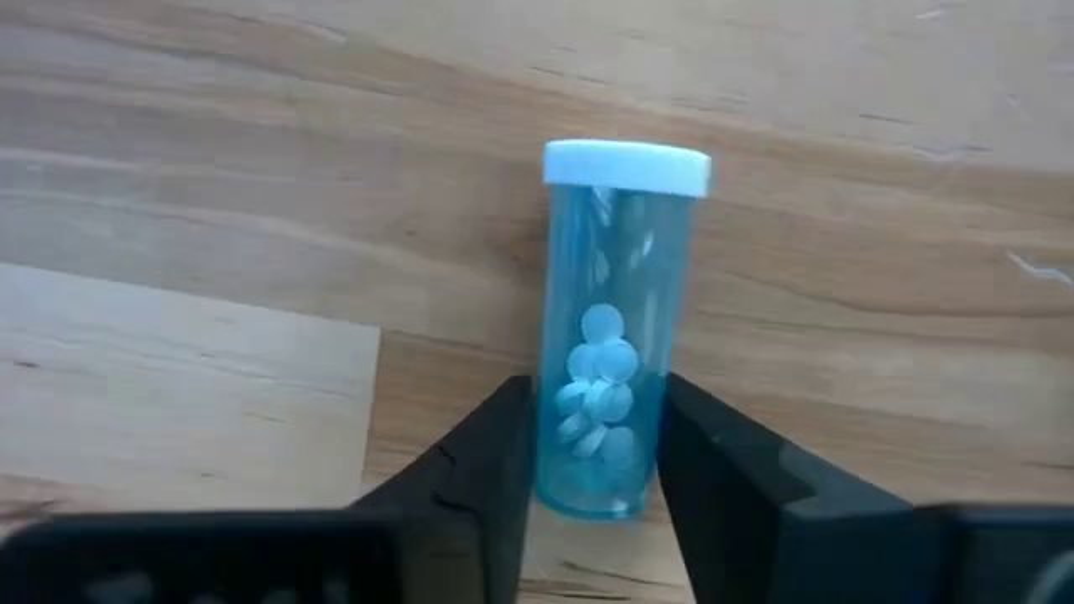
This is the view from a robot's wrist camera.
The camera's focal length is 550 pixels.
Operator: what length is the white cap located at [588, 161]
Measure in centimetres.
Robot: 2.7 cm
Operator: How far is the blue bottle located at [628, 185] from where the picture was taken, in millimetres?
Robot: 82 mm
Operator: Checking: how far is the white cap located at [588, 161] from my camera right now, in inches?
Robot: 3.2 in
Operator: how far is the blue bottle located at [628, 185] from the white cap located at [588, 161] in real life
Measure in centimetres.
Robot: 0.7 cm
